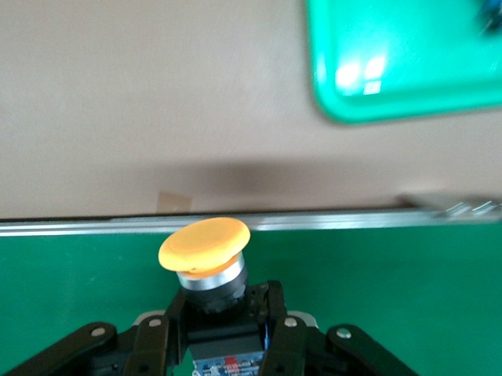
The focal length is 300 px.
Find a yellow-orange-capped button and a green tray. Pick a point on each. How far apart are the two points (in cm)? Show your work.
Yellow-orange-capped button: pixel (205, 244), depth ≈ 12.3 cm
Green tray: pixel (391, 59), depth ≈ 22.6 cm
Gap across the image ≈ 17.2 cm
Depth gap = 22.6 - 12.3 = 10.3 cm
Distance = √(gap across the image² + depth gap²) = √(17.2² + 10.3²) = 20.0 cm
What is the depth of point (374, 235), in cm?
18.3
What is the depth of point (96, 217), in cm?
27.2
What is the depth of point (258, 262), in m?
0.191
